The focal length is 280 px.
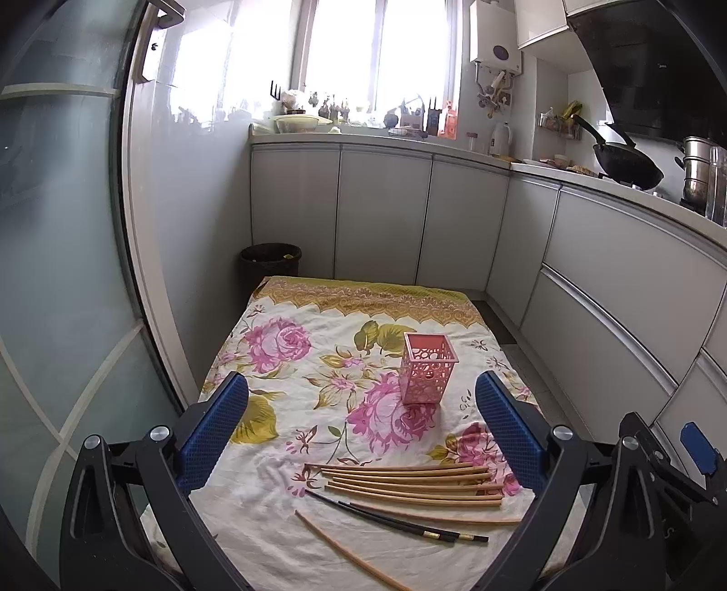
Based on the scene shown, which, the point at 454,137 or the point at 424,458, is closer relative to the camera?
the point at 424,458

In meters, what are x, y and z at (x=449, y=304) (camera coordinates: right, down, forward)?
(0.238, 0.020, 0.756)

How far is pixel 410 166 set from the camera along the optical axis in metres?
1.116

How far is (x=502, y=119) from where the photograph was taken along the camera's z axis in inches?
55.49

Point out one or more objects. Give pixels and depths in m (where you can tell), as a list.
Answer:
- wok (629,165)
- dark waste bin (271,263): 0.980 m
- floral cloth (282,490): 0.285 m
- glass door (59,272)
- pink perforated square holder (427,368): 0.413 m

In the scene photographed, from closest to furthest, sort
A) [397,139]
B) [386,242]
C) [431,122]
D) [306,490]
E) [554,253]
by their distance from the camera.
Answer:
[306,490], [554,253], [397,139], [386,242], [431,122]

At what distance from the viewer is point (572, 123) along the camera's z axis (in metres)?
1.044

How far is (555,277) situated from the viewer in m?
0.856

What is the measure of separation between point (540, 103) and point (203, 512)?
2.076 meters

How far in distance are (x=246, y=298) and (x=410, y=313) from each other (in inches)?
29.36

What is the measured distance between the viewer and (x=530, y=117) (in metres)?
1.197

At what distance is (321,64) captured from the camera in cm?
136.2

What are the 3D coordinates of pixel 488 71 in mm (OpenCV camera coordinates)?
(808, -1456, 1230)

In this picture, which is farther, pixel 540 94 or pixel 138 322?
pixel 540 94

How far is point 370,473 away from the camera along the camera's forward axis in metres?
0.323

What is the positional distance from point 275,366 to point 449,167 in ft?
3.588

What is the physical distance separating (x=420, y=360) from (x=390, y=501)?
0.208 meters

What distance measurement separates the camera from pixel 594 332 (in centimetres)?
64.2
